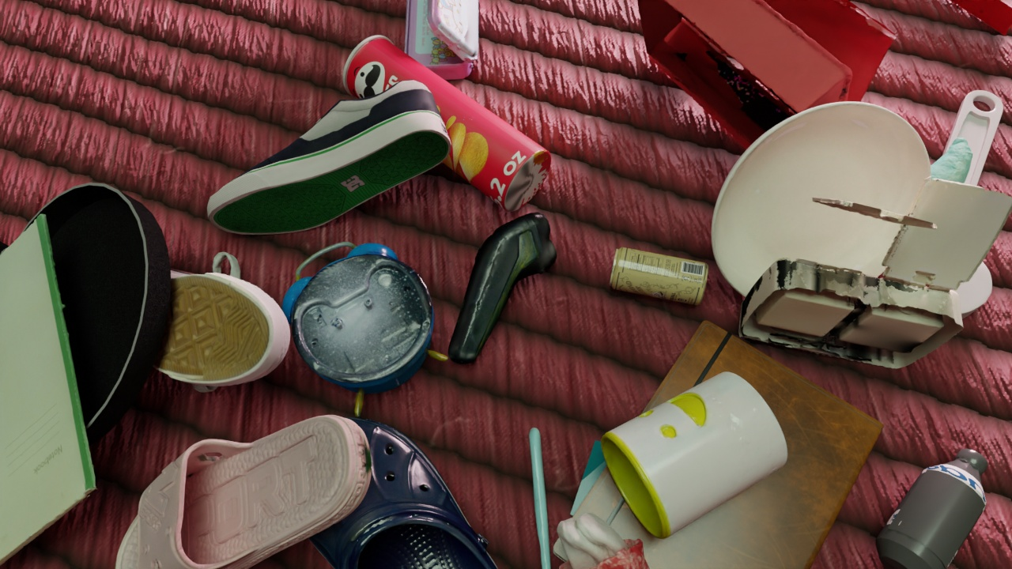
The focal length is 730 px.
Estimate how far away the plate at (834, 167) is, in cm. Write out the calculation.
Opposite edges: (717, 197), (917, 197)
Actual size parallel to the image plane ≈ 16.6 cm
Apparent size = 917 - 717 = 200 px
Distance from the camera = focal length × actual size / apparent size = 730 × 16.6 / 200 = 60.6 cm
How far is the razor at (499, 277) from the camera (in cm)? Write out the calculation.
Opposite edges: (549, 224), (448, 350)
Actual size parallel to the image plane ≈ 14.2 cm
Apparent size = √((549 - 448)² + (350 - 224)²) = 161 px
Distance from the camera = focal length × actual size / apparent size = 730 × 14.2 / 161 = 64.4 cm
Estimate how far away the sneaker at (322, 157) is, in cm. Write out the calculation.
Opposite edges: (212, 223), (436, 105)
Actual size parallel to the image plane ≈ 23.4 cm
Apparent size = √((436 - 212)² + (223 - 105)²) = 253 px
Distance from the camera = focal length × actual size / apparent size = 730 × 23.4 / 253 = 67.5 cm
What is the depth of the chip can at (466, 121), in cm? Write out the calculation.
Opposite edges: (350, 55), (538, 189)
Actual size parallel to the image plane ≈ 22.6 cm
Apparent size = √((538 - 350)² + (189 - 55)²) = 231 px
Distance from the camera = focal length × actual size / apparent size = 730 × 22.6 / 231 = 71.4 cm
